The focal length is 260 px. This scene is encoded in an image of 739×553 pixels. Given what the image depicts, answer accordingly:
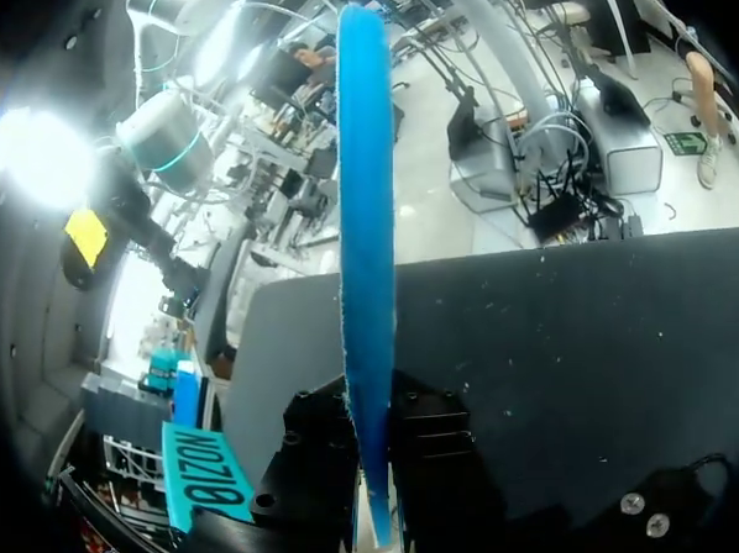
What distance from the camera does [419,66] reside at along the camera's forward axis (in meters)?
2.284

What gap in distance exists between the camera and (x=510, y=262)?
169mm

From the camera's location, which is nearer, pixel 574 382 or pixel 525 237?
pixel 574 382

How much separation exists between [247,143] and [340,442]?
2093mm

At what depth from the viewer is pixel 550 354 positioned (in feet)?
0.411

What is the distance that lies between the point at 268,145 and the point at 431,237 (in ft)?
4.592

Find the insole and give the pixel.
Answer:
[365, 257]

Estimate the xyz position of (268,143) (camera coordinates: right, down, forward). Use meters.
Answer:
(-0.759, -0.994, 1.675)

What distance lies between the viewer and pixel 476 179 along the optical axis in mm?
790

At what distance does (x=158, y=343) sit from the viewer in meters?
3.747

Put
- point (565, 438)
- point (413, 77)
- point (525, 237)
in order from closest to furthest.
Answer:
point (565, 438) → point (525, 237) → point (413, 77)

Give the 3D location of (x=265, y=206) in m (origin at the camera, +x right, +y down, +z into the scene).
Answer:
(-1.264, -0.843, 2.907)

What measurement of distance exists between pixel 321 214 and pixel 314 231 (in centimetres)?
16.1

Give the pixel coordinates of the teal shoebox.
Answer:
[206,473]

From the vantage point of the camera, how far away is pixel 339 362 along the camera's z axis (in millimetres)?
266

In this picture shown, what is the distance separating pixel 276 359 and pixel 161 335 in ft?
17.585

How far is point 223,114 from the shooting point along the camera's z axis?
51.00 inches

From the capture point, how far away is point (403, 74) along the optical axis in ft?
8.149

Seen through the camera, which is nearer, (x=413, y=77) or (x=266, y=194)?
(x=413, y=77)
